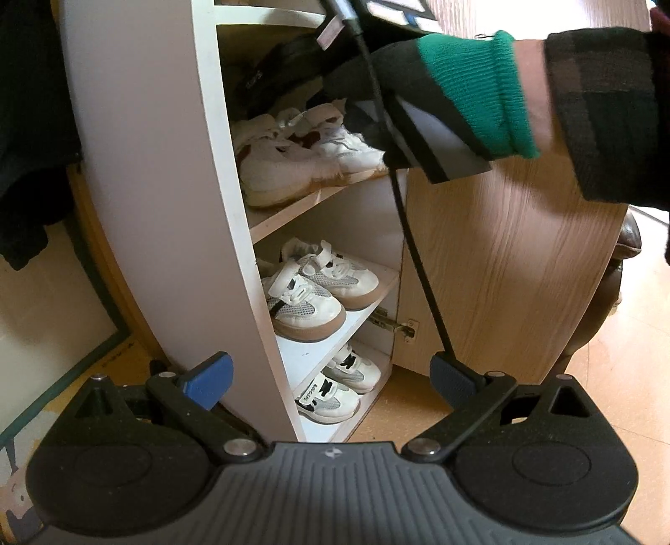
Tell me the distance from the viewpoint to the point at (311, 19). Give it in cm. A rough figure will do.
Its depth is about 18 centimeters.

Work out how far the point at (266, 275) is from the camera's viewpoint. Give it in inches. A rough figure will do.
Close to 16 inches.

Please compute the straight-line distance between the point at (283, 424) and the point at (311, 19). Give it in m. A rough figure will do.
About 0.42 meters.

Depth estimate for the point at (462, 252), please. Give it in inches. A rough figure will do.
The camera is 16 inches from the point at (462, 252).

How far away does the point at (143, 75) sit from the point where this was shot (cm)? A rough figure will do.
15 centimeters from the camera.

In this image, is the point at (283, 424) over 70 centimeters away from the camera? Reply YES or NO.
NO.

